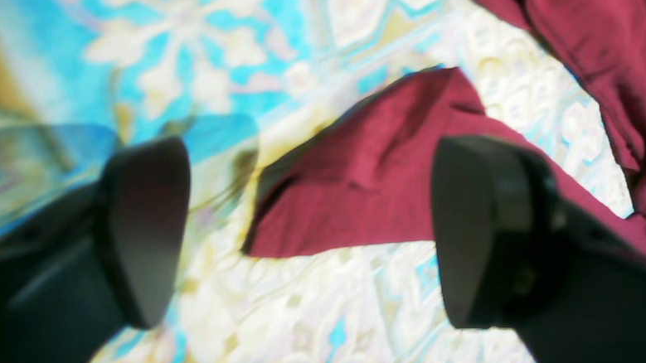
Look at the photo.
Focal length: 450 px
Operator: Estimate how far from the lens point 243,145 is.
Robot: It's about 168 millimetres away.
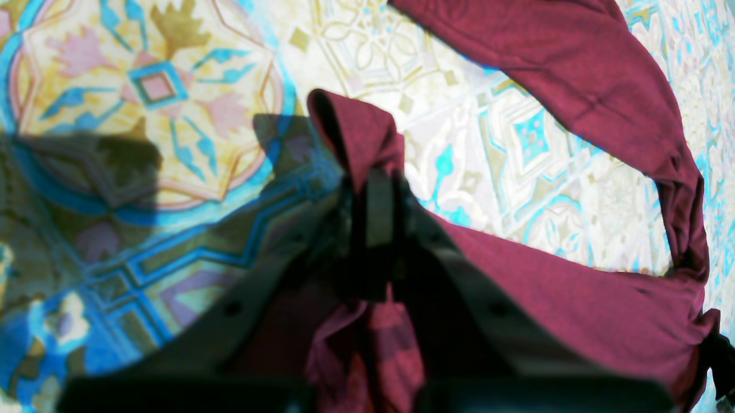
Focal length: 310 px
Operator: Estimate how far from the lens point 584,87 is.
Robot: It's about 212 millimetres away.
